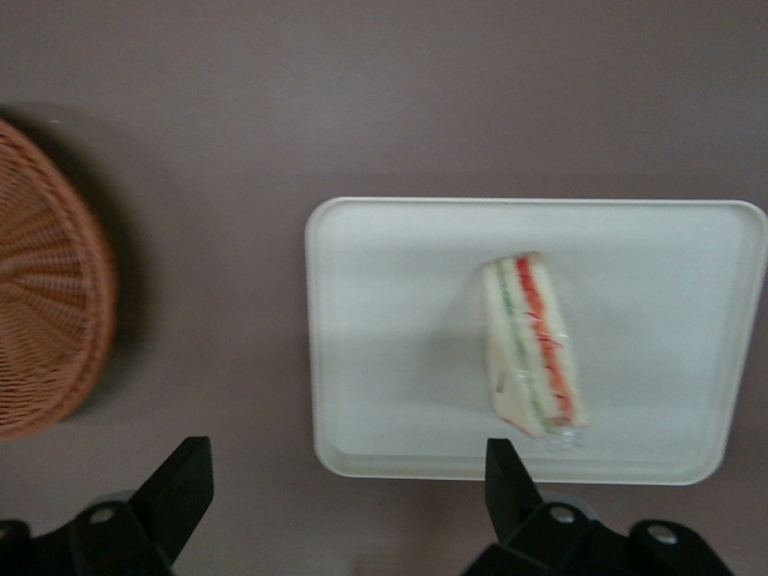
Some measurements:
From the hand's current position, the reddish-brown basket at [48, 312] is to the left.
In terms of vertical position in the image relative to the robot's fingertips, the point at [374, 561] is further down.
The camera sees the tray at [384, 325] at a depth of 16.5 inches.
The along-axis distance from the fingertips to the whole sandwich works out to 7.0 inches.
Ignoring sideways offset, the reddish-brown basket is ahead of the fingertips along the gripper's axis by 10.1 inches.
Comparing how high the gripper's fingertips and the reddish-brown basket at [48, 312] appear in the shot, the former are lower.
